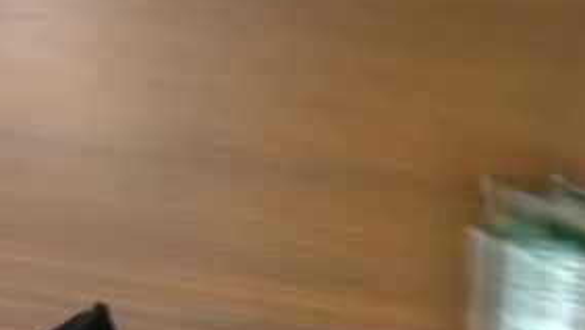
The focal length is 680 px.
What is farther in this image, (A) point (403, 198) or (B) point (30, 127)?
(B) point (30, 127)

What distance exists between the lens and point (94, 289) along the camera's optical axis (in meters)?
0.25

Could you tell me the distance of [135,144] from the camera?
0.775ft

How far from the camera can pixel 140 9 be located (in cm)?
23.0

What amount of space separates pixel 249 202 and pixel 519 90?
9.7 cm

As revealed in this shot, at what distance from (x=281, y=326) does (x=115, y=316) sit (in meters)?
0.06

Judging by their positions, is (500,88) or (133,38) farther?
(133,38)

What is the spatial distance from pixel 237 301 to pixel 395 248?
0.06 metres

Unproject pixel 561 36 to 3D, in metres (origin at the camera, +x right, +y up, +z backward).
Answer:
(0.086, 0.041, -0.205)

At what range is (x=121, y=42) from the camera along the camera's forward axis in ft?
0.76

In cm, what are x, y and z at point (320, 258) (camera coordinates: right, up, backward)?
(1.0, -3.1, -23.0)

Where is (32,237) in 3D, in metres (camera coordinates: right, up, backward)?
(-0.090, -0.025, -0.248)

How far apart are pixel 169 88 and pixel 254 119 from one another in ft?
0.10

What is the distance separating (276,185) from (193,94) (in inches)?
1.64

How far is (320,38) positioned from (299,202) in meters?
0.06

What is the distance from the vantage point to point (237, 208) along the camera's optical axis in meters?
0.23

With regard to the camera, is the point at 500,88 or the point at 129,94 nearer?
the point at 500,88

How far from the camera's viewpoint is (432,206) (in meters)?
0.22

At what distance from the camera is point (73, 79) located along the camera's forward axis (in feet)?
0.78

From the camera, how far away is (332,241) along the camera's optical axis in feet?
0.75

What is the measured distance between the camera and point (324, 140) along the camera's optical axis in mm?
224
